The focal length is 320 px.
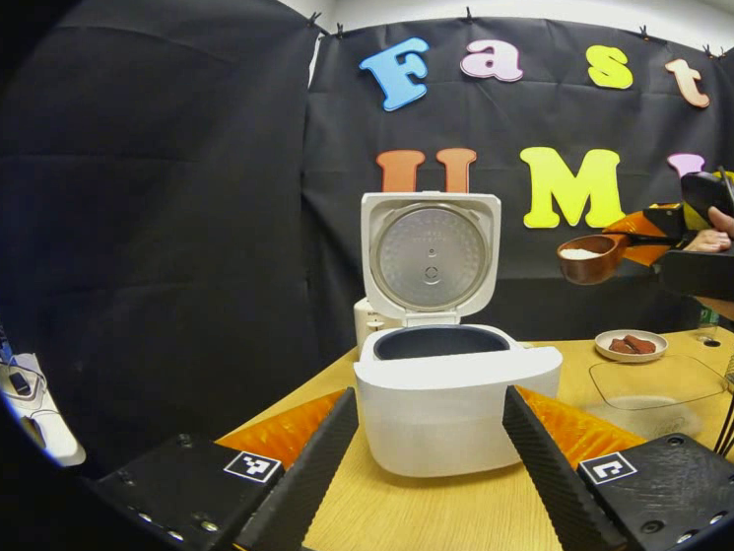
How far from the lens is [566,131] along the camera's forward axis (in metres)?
0.709

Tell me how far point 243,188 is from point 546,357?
32.73 inches

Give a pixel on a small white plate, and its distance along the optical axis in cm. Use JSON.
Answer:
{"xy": [630, 346], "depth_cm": 52.6}

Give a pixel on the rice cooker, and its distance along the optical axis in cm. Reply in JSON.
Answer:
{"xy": [454, 387], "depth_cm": 24.5}

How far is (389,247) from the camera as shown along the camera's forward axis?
487mm

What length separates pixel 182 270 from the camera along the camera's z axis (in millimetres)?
684

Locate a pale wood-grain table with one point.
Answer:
[445, 516]

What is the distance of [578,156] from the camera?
707 millimetres

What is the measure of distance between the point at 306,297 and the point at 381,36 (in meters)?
1.086

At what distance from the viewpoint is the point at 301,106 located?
910mm

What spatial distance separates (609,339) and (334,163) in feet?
3.221

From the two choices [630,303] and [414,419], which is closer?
[414,419]

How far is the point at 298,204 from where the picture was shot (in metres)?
0.948

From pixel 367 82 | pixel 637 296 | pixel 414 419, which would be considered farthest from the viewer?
pixel 367 82

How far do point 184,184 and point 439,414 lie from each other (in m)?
0.773

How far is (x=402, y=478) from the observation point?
29.5cm

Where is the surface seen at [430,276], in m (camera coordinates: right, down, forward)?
(0.102, 0.002, 0.502)

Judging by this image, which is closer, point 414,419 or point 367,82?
point 414,419

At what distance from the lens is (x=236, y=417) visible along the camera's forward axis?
0.766m

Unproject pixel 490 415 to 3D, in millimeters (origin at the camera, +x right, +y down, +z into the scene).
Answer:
(105, 150, 249)
